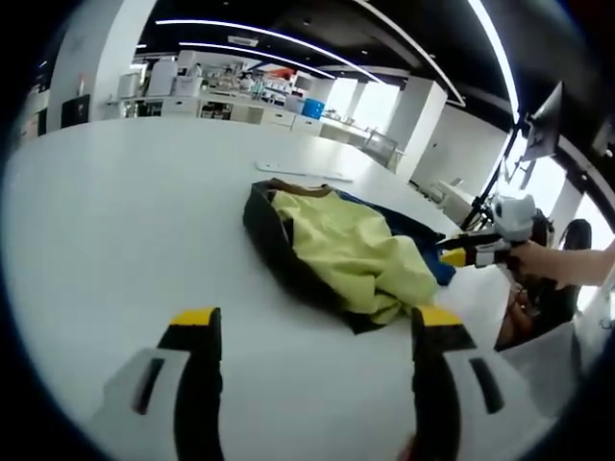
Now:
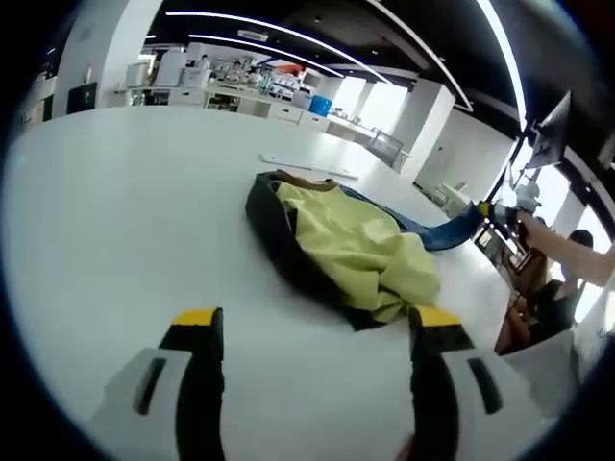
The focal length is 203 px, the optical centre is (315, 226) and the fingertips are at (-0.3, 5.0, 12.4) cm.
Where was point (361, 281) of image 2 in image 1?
[358, 286]
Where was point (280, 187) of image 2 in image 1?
[275, 197]
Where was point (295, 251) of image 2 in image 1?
[292, 260]
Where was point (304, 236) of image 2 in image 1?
[300, 245]
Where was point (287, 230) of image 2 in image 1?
[284, 240]
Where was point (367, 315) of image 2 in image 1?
[366, 318]
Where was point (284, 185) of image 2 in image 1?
[280, 194]
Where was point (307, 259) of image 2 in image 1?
[304, 268]
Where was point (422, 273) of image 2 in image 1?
[418, 274]
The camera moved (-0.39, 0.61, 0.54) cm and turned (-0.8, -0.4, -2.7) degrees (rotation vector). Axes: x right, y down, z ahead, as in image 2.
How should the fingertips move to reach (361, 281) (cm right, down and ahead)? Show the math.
In image 1: (358, 286)
Lens distortion: small
Corrected for the turn = (358, 286) rotated by (0.8, 0.4, 2.7) degrees = (357, 285)
Shift in x = 357 - 361 = -4 px, too small to triangulate
Depth by eye: about 20.1 cm
Right of the camera: about 4.8 cm
Down from the camera: about 5.8 cm
Offset = (right, down, depth) - fingertips = (4.8, 5.8, 20.1) - (-0.3, 5.0, 12.4) = (5.1, 0.8, 7.7) cm
Would closing now pinch that exact spot? no
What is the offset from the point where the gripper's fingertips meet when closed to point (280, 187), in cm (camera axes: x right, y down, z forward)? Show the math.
In image 1: (275, 197)
Lens distortion: small
Corrected for the turn = (275, 197) rotated by (0.8, 0.4, 2.7) degrees = (278, 192)
Shift in y = 192 - 187 = 5 px, too small to triangulate
Depth by eye: about 33.5 cm
Right of the camera = (x - centre x) * depth / focal length = (280 - 315) * 33.5 / 203 = -5.8 cm
Down from the camera = (y - centre y) * depth / focal length = (187 - 226) * 33.5 / 203 = -6.4 cm
Offset = (right, down, depth) - fingertips = (-5.8, -6.4, 33.5) - (-0.3, 5.0, 12.4) = (-5.5, -11.4, 21.1) cm
Would closing now pinch that exact spot? no
